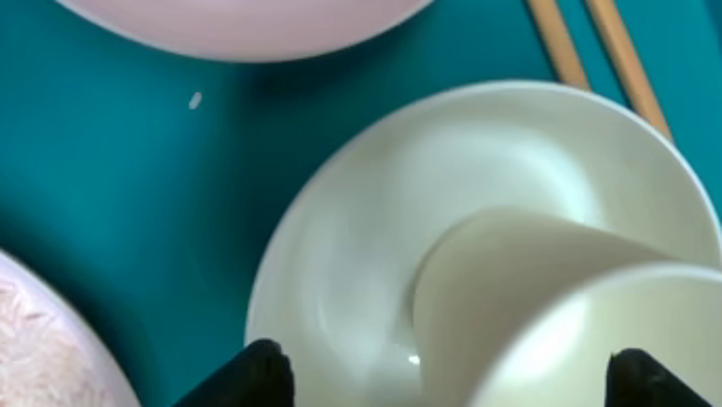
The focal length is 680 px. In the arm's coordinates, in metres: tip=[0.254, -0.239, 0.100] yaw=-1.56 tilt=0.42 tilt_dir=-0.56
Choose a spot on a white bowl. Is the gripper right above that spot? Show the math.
White bowl: pixel (341, 256)
Spot straight below the gripper: (367, 227)
Gap right in the picture ≈ -0.007 m
Gap up in the picture ≈ -0.008 m
Picture right, in the arm's axes = (cos(yaw), sin(yaw)) = (cos(-1.56), sin(-1.56)) = (0.011, -1.000)
Picture up, in the arm's axes = (-sin(yaw), cos(yaw)) = (1.000, 0.011)
Move = gap right · picture right + gap up · picture up = -0.007 · (0.011, -1.000) + (-0.008) · (1.000, 0.011) = (-0.008, 0.007) m
Target = tip + move = (0.254, -0.239) + (-0.008, 0.007) = (0.246, -0.232) m
Distance to move = √((-0.008)² + 0.007²) = 0.011 m
Lined up (within 0.02 m)? 0.011 < 0.02, so yes
